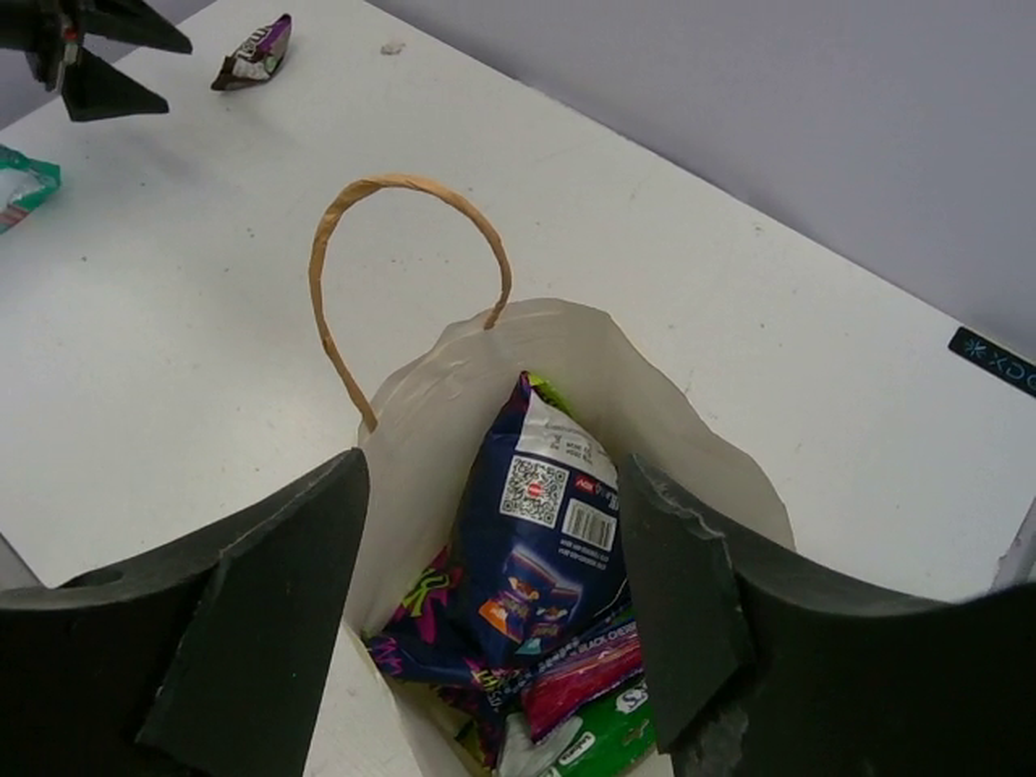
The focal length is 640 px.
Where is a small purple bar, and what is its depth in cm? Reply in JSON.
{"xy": [251, 54], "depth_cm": 75.3}
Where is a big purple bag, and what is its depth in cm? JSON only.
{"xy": [534, 536], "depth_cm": 33.0}
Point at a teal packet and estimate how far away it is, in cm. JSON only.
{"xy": [25, 180], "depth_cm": 68.0}
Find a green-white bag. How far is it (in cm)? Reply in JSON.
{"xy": [599, 737], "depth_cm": 34.3}
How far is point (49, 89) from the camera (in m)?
0.512
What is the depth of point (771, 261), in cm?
63.2
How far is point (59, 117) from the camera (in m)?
0.756
